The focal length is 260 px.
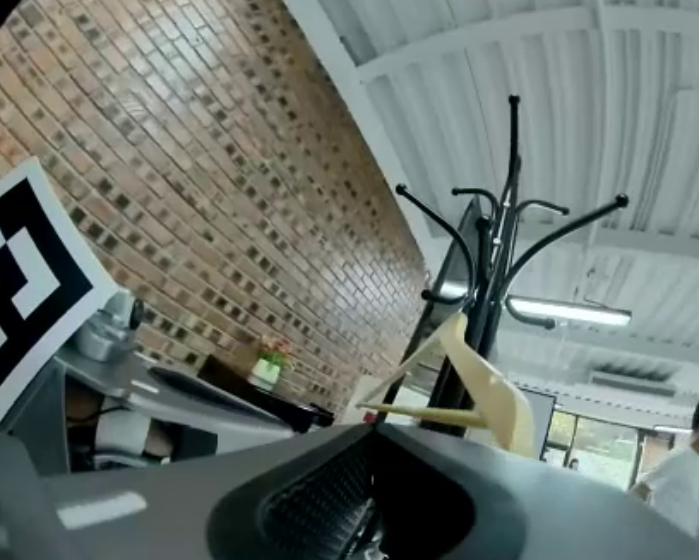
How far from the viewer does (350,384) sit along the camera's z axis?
5.094 ft

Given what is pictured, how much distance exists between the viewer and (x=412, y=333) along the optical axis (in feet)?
6.816

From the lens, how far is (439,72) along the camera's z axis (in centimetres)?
125.0

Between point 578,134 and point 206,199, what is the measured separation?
1895 millimetres

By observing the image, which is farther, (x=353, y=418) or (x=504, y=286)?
(x=353, y=418)

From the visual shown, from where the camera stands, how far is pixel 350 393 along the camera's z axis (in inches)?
61.41

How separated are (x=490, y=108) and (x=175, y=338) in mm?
1942

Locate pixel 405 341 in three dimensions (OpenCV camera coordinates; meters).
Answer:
(0.445, 0.497, 2.010)

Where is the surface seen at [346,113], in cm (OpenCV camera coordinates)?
(-2.9, -91.0, 130.5)

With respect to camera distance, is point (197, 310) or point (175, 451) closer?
point (175, 451)

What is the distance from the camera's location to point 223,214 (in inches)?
36.50

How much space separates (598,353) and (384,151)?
11.444ft

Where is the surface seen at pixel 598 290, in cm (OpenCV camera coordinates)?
(228.8, 5.4, 177.3)

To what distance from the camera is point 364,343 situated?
1.615 m

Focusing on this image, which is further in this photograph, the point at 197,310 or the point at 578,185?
the point at 578,185

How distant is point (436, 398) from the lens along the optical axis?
27.7 cm

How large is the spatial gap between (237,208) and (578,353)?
3.971m

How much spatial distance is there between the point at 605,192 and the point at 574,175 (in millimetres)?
249

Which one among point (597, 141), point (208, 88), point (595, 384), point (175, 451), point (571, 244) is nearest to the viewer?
point (175, 451)

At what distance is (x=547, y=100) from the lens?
103.5cm

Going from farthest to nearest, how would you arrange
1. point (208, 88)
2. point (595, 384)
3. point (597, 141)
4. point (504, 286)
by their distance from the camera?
point (595, 384) → point (597, 141) → point (208, 88) → point (504, 286)

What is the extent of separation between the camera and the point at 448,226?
0.406 meters

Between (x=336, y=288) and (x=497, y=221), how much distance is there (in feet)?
3.505
